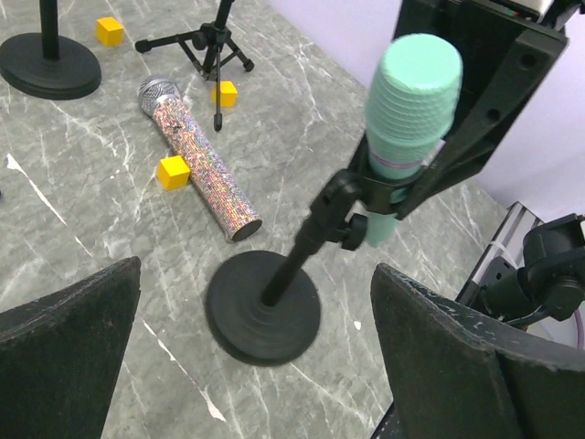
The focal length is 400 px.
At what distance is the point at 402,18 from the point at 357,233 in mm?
140

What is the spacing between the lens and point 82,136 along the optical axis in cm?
42.4

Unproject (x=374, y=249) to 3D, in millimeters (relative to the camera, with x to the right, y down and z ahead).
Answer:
(103, 38, 509)

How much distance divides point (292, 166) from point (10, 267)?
343 mm

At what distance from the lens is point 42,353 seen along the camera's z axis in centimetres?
8.2

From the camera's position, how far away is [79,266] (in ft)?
1.116

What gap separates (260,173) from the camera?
50.6 cm

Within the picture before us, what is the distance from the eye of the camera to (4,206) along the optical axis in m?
0.342

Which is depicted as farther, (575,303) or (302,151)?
(302,151)

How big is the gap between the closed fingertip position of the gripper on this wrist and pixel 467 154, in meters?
0.181

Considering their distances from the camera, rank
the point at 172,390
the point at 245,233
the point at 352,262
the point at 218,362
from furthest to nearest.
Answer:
the point at 352,262
the point at 245,233
the point at 218,362
the point at 172,390

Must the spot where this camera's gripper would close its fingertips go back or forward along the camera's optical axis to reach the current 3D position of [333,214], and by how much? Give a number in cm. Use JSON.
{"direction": "forward", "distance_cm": 11.6}

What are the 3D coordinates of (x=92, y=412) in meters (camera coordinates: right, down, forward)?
(-0.056, 0.054, 0.106)

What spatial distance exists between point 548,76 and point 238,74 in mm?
484

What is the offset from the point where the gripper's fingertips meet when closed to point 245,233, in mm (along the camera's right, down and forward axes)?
(-37, -3, 273)

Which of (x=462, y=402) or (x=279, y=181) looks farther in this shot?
(x=279, y=181)

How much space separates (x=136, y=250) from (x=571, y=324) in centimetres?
59.9

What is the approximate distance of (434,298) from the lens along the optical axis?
10.8 centimetres

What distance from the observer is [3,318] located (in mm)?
84

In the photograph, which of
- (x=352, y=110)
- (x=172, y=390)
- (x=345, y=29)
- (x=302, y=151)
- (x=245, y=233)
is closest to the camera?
(x=172, y=390)

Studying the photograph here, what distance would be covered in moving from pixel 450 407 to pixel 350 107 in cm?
65.9

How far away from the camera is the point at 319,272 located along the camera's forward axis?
0.450 m

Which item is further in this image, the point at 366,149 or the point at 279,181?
the point at 279,181

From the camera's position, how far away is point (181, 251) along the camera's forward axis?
0.392 metres

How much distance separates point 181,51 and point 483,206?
553 millimetres

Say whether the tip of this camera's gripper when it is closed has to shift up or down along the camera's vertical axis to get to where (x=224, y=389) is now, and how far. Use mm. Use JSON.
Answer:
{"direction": "down", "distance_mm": 126}

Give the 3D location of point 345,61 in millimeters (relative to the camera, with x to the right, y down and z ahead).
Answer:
(106, -322, 812)
